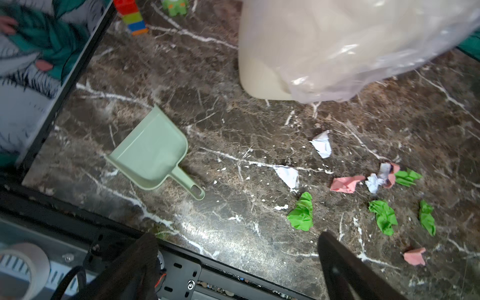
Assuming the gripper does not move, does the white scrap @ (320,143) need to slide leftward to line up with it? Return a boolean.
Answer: true
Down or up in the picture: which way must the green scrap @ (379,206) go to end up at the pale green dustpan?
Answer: up
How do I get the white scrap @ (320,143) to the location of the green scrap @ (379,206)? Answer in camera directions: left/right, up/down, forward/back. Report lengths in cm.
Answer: right 13 cm, down 13 cm, forward 0 cm
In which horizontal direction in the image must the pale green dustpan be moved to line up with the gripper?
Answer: right
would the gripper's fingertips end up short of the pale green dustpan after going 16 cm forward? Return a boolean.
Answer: true
